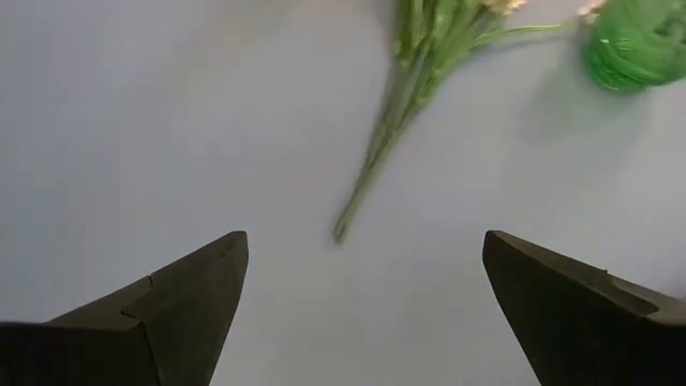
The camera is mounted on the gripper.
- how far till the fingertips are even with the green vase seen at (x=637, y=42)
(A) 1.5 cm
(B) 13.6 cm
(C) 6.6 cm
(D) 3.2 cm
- B
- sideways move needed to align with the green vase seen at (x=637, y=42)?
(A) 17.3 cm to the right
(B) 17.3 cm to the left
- A
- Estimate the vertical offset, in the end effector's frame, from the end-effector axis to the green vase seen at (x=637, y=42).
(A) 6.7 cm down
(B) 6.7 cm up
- B
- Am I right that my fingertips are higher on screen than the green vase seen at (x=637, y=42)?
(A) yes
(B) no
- B
